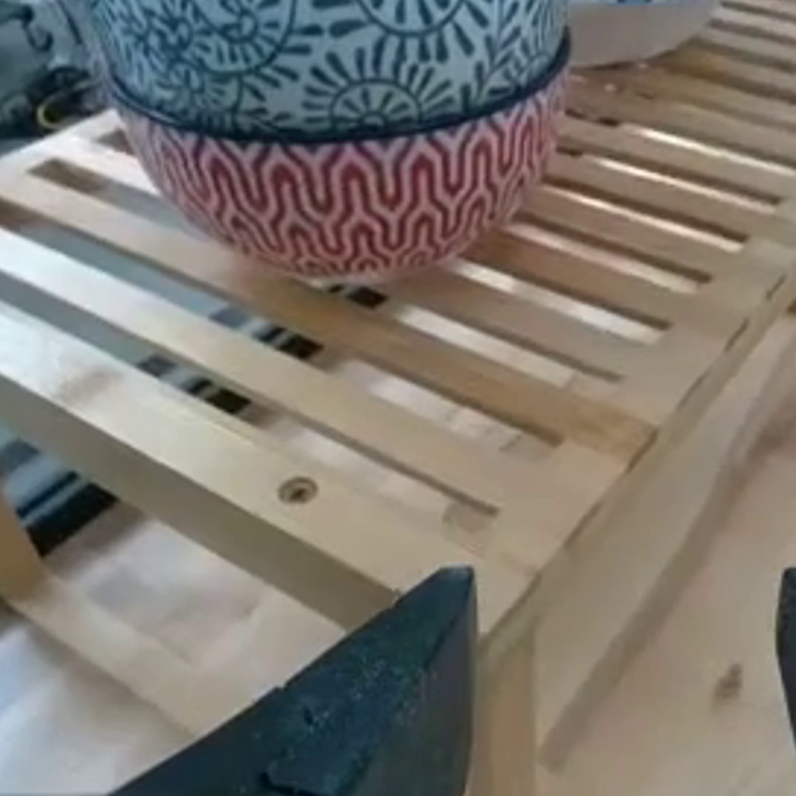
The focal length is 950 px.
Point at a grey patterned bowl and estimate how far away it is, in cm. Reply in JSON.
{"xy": [285, 33], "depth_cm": 19.2}
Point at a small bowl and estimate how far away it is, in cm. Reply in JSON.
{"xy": [349, 209], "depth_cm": 22.2}
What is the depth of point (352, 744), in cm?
6.6
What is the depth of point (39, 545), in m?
0.41
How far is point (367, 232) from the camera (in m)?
0.23
